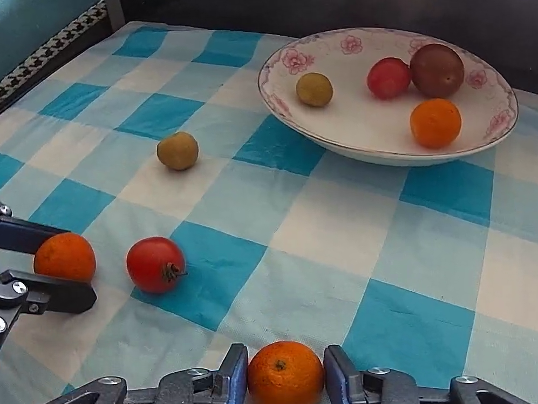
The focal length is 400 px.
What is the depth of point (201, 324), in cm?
17.8
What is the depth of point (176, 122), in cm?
27.6
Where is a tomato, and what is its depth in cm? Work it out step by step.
Pixel: (155, 260)
Edges: (142, 240), (169, 290)
Apparent size = sqrt((169 - 142)^2 + (290 - 240)^2) = 57 px
True size: about 2.7 cm
Distance = focal length * true size / apparent size = 400 * 2.7 / 57 = 18.9 cm
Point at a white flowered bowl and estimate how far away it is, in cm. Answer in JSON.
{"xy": [356, 126], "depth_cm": 25.1}
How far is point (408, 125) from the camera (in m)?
0.25
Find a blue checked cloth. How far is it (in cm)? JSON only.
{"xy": [512, 264], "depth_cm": 18.5}
